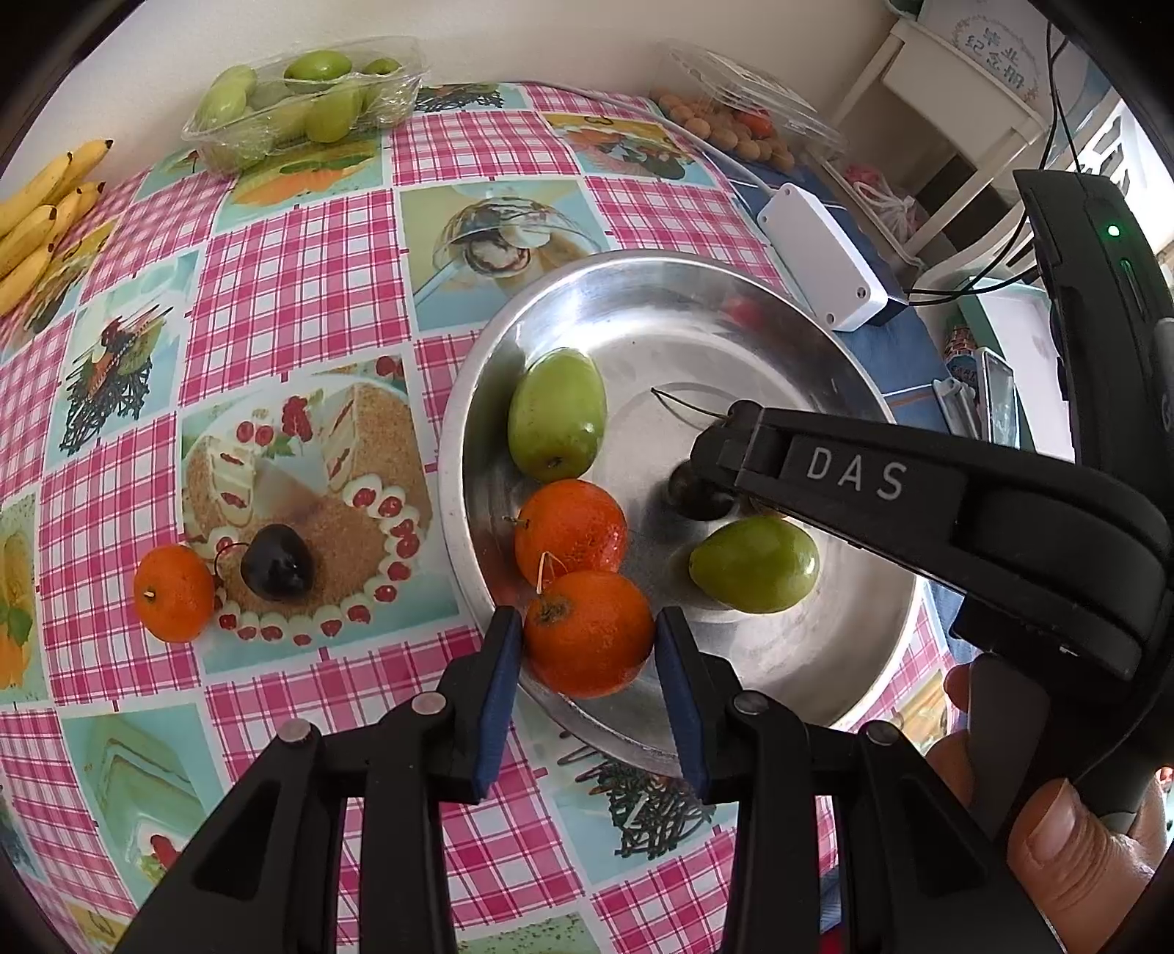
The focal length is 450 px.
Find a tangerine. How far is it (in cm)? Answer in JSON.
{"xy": [588, 627], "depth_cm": 11.0}
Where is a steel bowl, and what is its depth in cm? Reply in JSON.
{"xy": [687, 326], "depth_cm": 22.0}
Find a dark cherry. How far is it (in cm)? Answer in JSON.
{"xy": [279, 564], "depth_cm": 12.8}
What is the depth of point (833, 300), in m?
0.254
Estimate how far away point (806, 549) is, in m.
0.165
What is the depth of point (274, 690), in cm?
13.1
